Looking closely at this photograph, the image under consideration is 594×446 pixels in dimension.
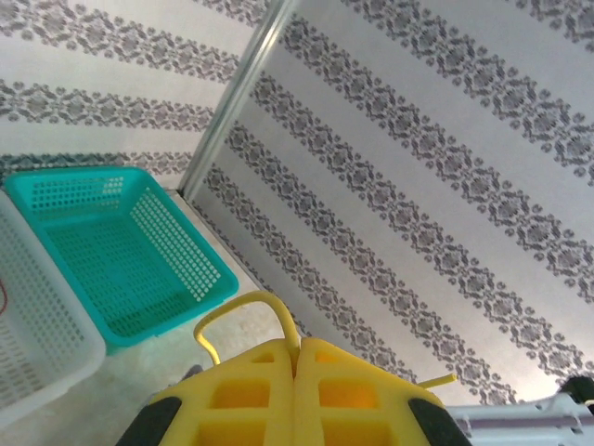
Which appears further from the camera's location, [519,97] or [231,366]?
[519,97]

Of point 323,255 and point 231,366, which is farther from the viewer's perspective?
point 323,255

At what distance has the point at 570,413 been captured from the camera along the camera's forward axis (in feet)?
1.076

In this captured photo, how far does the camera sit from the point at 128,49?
61.7 centimetres

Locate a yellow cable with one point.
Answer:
(243, 302)

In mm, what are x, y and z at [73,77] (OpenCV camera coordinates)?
(-352, -240, 586)

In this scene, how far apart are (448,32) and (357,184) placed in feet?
1.014

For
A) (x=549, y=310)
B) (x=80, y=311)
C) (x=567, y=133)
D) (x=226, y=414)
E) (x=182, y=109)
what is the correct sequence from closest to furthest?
(x=226, y=414)
(x=80, y=311)
(x=567, y=133)
(x=549, y=310)
(x=182, y=109)

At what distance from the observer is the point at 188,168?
96.6cm

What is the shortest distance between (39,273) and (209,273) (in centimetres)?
27.7

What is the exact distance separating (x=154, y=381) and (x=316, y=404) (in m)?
0.591

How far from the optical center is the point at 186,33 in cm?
67.1

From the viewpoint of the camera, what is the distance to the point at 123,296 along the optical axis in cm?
64.3

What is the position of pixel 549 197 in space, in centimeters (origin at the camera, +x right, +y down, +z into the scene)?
(41.8, -4.6, 58.2)

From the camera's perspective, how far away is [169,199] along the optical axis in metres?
0.736

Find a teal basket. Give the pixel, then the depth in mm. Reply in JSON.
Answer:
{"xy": [111, 251], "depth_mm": 698}

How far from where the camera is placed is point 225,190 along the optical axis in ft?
3.124

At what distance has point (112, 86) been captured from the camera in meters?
0.645

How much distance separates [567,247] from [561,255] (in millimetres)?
15
